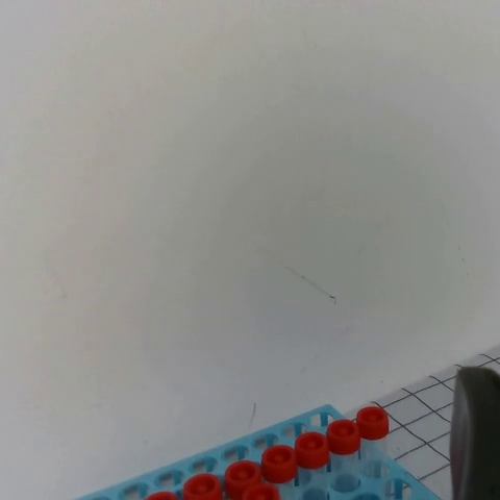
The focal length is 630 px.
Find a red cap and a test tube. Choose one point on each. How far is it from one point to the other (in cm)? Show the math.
Red cap: pixel (344, 436), depth ≈ 52.8 cm
Test tube: pixel (310, 447), depth ≈ 52.7 cm
Gap in the image plane ≈ 2.9 cm
Depth gap = 52.8 - 52.7 = 0.1 cm
Total distance = √(gap in the image plane² + depth gap²) = √(2.9² + 0.1²) = 2.9 cm
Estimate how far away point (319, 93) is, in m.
0.610
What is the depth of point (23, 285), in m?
0.518
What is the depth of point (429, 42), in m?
0.661
